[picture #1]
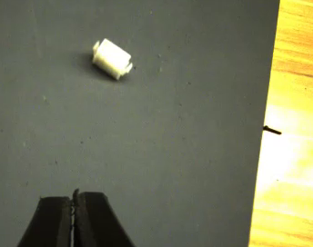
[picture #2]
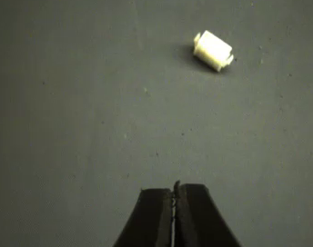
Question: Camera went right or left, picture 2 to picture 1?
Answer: right

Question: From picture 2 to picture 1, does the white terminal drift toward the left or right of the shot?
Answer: left

